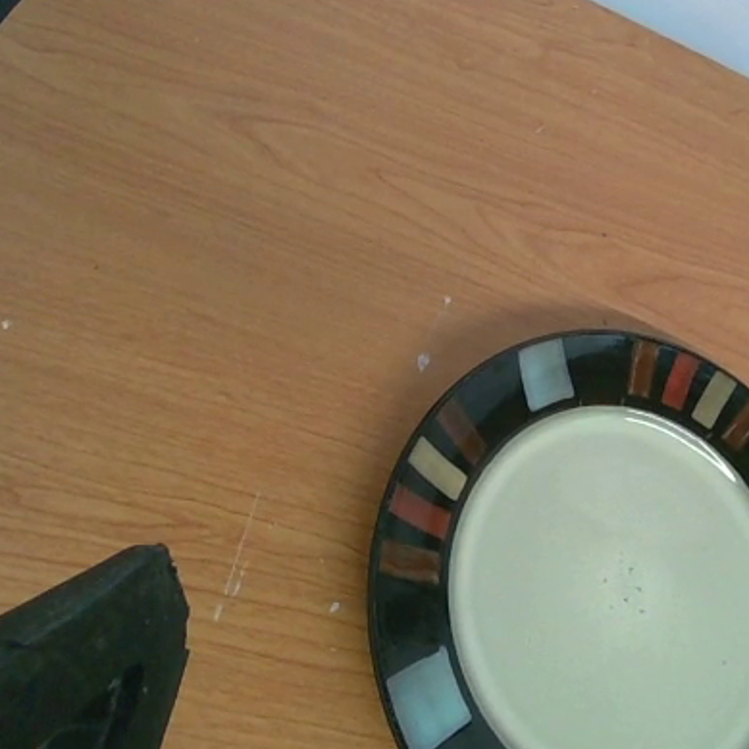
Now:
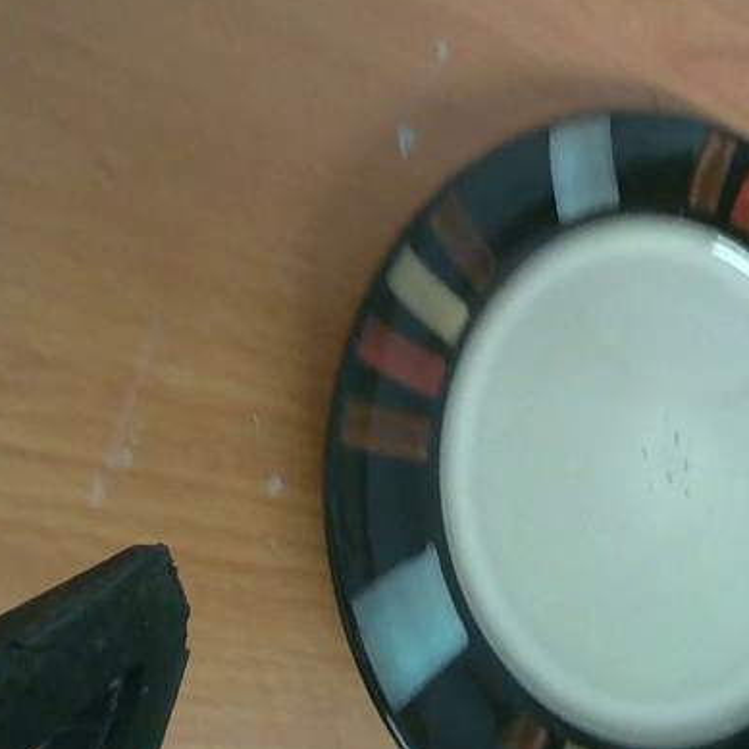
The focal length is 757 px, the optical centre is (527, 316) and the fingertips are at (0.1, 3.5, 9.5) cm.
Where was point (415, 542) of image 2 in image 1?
[431, 643]
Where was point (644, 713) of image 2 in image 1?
out of view
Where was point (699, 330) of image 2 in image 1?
[644, 487]
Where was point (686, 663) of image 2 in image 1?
[650, 747]
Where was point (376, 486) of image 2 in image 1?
[403, 600]
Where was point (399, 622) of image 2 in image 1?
[420, 699]
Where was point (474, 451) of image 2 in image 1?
[473, 580]
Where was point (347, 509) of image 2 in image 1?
[383, 616]
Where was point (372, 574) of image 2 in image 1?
[401, 665]
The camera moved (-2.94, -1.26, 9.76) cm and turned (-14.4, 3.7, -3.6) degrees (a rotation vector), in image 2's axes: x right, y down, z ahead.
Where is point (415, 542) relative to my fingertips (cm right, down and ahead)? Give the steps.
Same point in image 1: (431, 643)
Lens distortion: small
Without the rotation = (431, 643) rotated by (14.4, -3.7, 3.6) degrees = (376, 430)
Parallax in y = 430 − 542 = -112 px
Pixels from centre = 430 − 316 = 114 px
Depth = (focal length × move down − pixels from centre × move ahead) / parallax = (757 × (-1.26) − 114 × 9.76) / (-112) = (-953.82 − 1112.64) / (-112) = -2066.46 / (-112) = 18.5 cm
Right of the camera = (x − centre x) × depth / focal length = (415 − 527) × 18.5 / 757 = -2.7 cm
Down from the camera = (y − centre y) × depth / focal length = (542 − 316) × 18.5 / 757 = 5.5 cm
From the fingertips = (right, down, depth) − fingertips = (-2.7, 5.5, 18.5) − (0.1, 3.5, 9.5) = (-2.8, 2.0, 9.0) cm
Between the fingers? no
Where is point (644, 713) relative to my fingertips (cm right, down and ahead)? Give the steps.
Same point in image 1: out of view, so can't triangulate
Depth by eye ≈ 21.6 cm
Right of the camera ≈ 3.4 cm
Down from the camera ≈ 11.5 cm
From the fingertips = (right, down, depth) − fingertips = (3.4, 11.5, 21.6) − (0.1, 3.5, 9.5) = (3.3, 8.0, 12.1) cm
Between the fingers? no
